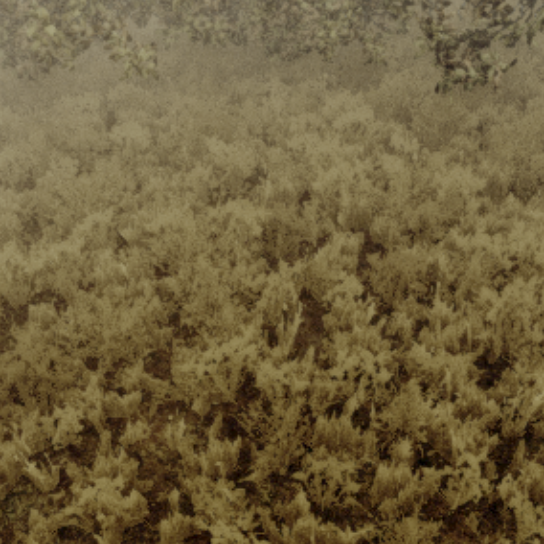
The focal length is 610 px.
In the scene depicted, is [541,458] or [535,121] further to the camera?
[535,121]

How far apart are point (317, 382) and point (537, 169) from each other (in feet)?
12.7

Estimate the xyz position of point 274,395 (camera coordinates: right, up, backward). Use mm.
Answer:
(-11, -940, -4875)

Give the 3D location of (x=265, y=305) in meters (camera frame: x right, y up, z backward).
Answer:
(-0.09, -0.27, -5.38)

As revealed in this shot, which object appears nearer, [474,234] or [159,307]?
[159,307]

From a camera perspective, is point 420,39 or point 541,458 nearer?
point 541,458

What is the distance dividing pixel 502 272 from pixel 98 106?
587 centimetres

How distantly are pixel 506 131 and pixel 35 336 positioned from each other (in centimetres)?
617

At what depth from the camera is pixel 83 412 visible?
4751mm

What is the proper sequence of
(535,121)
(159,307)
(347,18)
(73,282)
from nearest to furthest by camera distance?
(159,307)
(73,282)
(535,121)
(347,18)

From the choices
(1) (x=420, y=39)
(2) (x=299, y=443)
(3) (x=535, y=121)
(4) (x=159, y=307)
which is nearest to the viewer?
(2) (x=299, y=443)

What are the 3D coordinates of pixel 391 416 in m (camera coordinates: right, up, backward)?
(0.83, -1.03, -4.70)

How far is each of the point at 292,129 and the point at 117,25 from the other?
2633mm

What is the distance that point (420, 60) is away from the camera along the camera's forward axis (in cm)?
1012

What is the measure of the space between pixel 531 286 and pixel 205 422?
113 inches

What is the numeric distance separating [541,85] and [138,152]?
224 inches

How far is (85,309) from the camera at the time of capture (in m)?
5.21

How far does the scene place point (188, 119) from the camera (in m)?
7.74

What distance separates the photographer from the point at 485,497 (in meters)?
4.50

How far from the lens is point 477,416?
4.50 meters

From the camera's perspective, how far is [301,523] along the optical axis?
395 centimetres

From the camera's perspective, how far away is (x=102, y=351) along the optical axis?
5311 mm

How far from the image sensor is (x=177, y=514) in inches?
159
